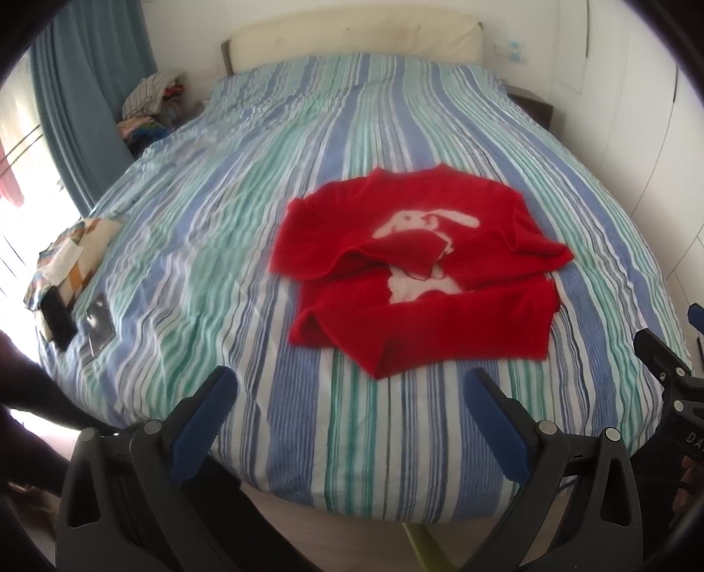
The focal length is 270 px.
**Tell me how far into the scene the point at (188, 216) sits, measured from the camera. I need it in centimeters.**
Its depth is about 50.4cm.

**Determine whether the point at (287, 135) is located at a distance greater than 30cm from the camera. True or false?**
True

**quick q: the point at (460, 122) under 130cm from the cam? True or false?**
True

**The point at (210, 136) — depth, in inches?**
34.1in or so.

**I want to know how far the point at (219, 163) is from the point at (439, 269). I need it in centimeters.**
It comes to 66.4cm.

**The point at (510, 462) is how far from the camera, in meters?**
0.062m.

